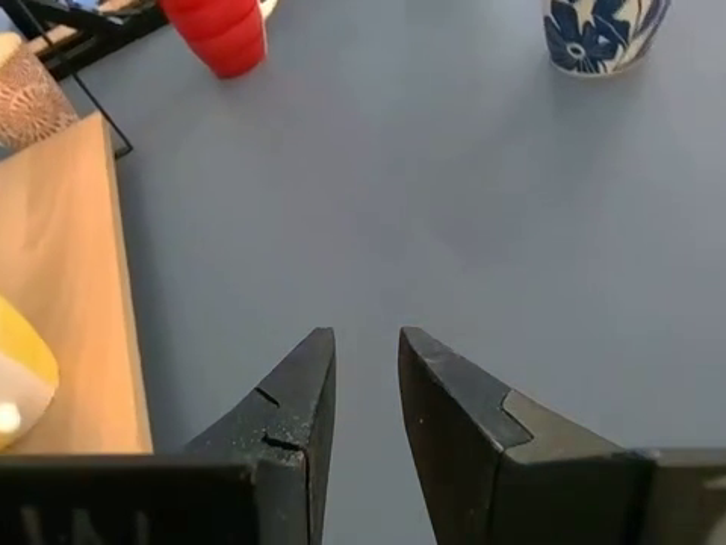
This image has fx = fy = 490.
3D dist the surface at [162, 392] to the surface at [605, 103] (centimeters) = 35.0
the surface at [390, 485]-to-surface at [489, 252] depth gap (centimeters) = 6.0
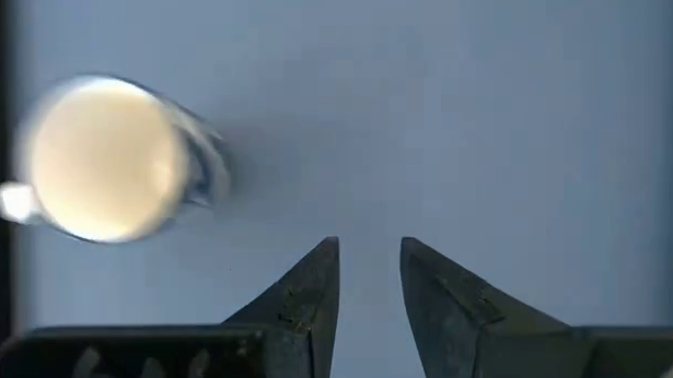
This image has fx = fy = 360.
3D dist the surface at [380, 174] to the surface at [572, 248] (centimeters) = 16.4
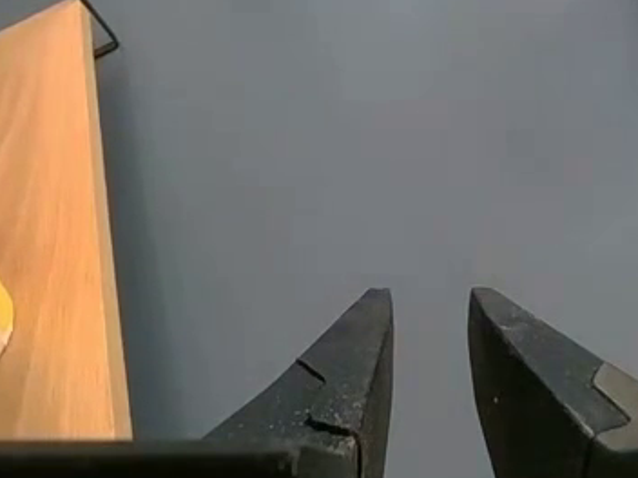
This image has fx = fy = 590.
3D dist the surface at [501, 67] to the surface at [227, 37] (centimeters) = 21.8
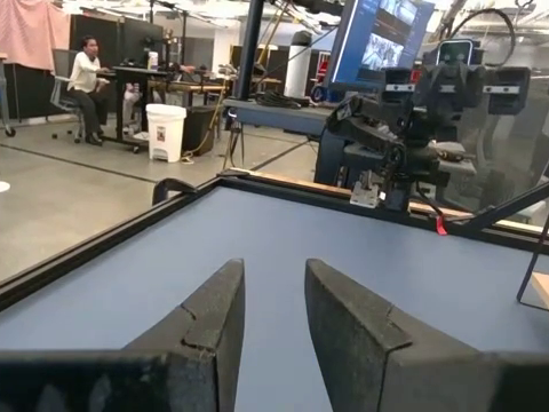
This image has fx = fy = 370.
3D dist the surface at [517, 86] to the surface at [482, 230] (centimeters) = 28.3
